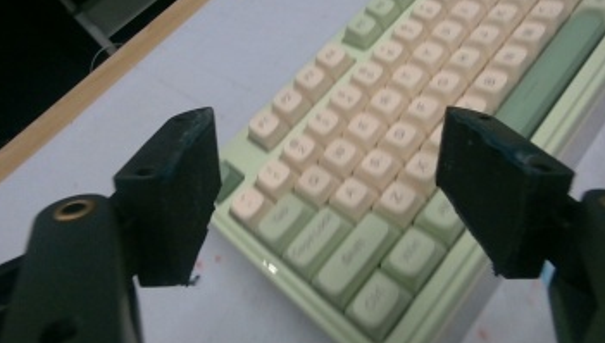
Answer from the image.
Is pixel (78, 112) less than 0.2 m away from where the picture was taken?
no
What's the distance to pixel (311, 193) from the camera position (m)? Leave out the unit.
0.177
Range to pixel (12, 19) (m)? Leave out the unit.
1.339
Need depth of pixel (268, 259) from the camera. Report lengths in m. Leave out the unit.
0.172
